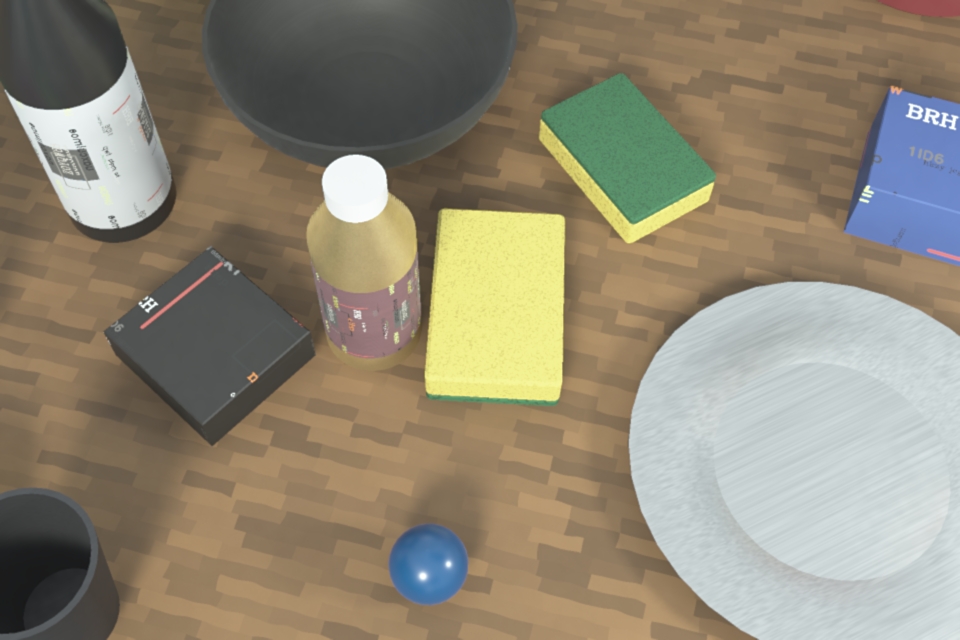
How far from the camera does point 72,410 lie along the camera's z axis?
0.635 meters

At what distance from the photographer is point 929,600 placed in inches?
22.71

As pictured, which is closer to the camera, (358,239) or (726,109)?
(358,239)

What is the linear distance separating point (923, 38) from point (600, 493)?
1.337 feet

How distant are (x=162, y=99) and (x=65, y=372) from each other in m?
0.202

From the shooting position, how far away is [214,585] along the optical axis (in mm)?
586

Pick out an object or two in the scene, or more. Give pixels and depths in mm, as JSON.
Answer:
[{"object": "ball", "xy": [428, 564], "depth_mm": 553}, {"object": "plate", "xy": [808, 463], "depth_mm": 621}]

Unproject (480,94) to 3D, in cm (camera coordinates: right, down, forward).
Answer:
(0.0, -14.1, 72.0)

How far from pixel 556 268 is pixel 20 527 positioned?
0.311 metres

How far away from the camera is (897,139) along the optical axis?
26.74 inches

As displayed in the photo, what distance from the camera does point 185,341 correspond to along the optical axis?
0.625 m

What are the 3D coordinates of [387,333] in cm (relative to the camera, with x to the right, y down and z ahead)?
(-5.0, 0.7, 61.7)

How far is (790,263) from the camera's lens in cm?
69.0

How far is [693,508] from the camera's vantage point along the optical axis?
1.967 feet

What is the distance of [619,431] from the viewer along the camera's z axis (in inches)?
24.92

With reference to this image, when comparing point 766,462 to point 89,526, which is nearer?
point 89,526

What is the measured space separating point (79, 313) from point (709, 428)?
0.364 metres

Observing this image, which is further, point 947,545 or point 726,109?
point 726,109
